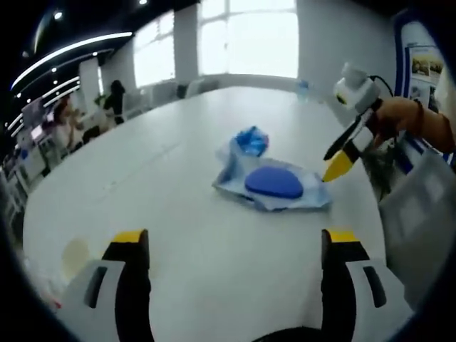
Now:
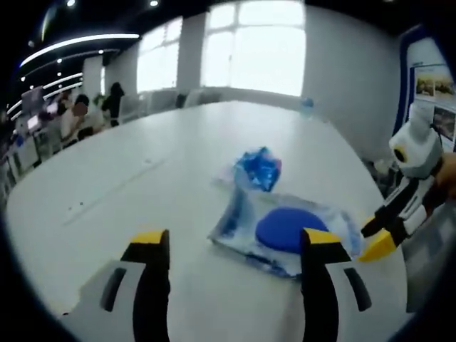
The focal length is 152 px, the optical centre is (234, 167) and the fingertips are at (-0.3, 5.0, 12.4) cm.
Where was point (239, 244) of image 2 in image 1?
[233, 189]
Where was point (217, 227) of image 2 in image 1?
[217, 178]
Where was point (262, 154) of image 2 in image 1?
[253, 132]
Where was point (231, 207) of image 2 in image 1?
[227, 166]
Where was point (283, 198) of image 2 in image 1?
[266, 160]
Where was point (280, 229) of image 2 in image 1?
[263, 180]
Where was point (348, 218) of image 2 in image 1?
[319, 177]
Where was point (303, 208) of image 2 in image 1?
[282, 167]
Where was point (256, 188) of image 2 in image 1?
[247, 155]
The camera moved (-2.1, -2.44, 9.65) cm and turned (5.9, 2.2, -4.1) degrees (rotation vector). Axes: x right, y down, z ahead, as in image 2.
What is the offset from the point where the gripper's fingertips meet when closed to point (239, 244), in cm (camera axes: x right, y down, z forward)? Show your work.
Match in image 1: (233, 189)
Lens distortion: too large to triangulate
Depth by eye ≈ 15.4 cm
Right of the camera ≈ 0.6 cm
Down from the camera ≈ 8.7 cm
From the fingertips = (right, down, depth) - fingertips = (0.6, 8.7, 15.4) - (-0.3, 5.0, 12.4) = (0.9, 3.7, 3.0) cm
Between the fingers? no
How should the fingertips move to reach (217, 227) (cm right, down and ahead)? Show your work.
Match in image 1: (217, 178)
Lens distortion: too large to triangulate
Depth by eye ≈ 16.3 cm
Right of the camera ≈ -1.9 cm
Down from the camera ≈ 6.9 cm
From the fingertips = (right, down, depth) - fingertips = (-1.9, 6.9, 16.3) - (-0.3, 5.0, 12.4) = (-1.6, 1.9, 3.9) cm
Between the fingers? no
